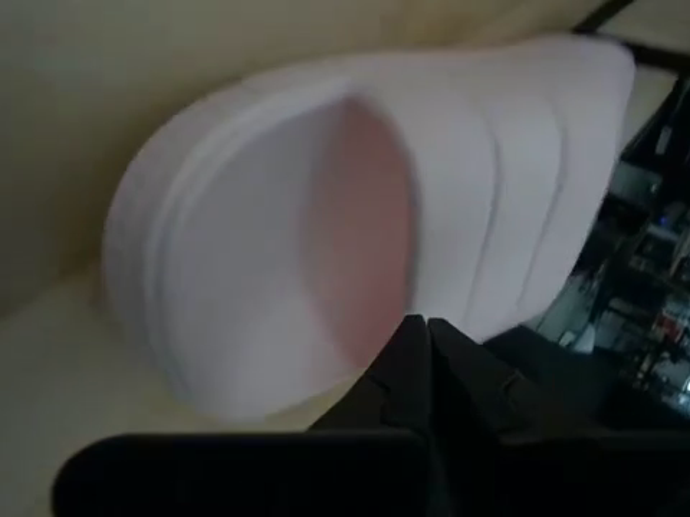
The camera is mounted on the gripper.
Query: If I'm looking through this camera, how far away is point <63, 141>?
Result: 89 mm
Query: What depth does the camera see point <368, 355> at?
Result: 145 mm
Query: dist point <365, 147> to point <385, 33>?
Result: 45 mm
